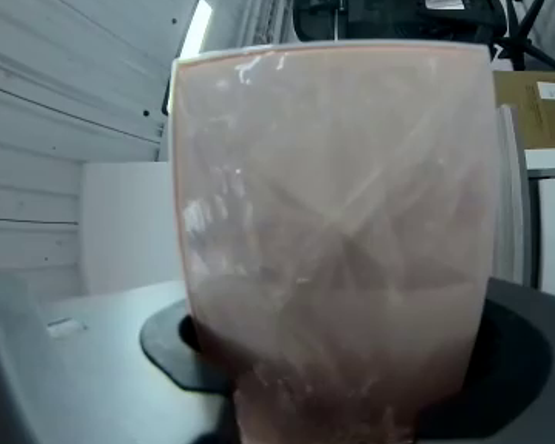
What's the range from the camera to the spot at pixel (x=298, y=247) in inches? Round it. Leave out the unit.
3
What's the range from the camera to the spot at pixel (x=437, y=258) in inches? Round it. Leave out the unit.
2
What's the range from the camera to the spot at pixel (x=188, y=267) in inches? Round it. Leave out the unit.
3
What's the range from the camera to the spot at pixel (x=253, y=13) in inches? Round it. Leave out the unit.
101
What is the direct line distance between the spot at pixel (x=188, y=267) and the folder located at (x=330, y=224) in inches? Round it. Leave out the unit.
2
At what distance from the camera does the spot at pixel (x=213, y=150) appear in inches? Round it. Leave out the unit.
3
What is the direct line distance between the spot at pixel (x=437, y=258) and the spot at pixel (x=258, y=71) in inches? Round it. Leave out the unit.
3
